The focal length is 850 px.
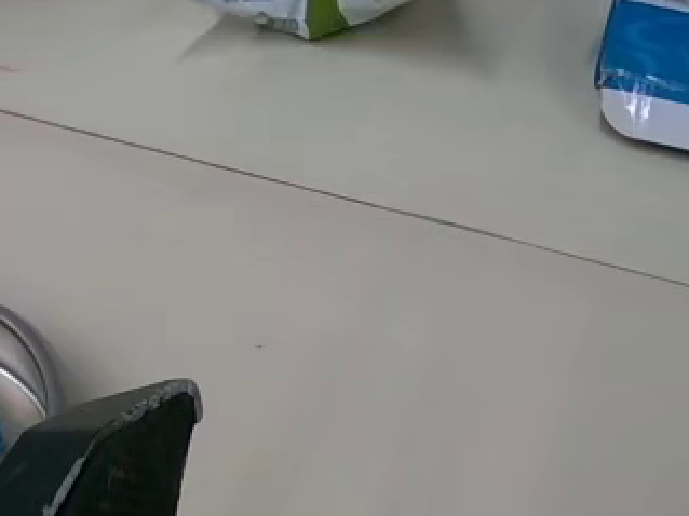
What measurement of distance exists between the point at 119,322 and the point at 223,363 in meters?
0.035

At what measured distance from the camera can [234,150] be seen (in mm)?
337

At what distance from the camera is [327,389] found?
0.785 feet

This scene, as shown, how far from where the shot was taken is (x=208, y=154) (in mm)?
334

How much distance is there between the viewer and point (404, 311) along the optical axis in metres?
0.268

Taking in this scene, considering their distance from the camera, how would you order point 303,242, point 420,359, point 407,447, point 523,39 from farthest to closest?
point 523,39
point 303,242
point 420,359
point 407,447

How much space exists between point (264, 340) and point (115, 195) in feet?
0.302

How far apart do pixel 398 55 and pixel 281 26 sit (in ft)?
0.183

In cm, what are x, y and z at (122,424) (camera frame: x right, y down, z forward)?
(-2.1, 1.6, 7.9)

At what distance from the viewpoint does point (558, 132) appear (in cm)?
36.2

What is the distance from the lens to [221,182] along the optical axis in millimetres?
319

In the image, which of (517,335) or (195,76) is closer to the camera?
(517,335)

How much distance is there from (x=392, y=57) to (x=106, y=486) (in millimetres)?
356

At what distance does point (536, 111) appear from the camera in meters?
0.377

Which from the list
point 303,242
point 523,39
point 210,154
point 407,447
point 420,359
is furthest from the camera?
point 523,39

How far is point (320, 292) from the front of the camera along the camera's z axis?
273 mm

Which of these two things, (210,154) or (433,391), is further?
(210,154)

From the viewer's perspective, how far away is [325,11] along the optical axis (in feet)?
1.315

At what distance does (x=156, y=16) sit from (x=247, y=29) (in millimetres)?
45

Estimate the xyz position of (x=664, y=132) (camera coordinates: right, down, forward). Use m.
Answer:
(0.133, -0.052, 0.347)

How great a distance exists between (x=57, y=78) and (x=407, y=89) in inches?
5.87

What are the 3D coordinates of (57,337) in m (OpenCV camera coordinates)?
(-0.083, 0.024, 0.249)

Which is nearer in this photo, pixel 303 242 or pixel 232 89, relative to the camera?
pixel 303 242
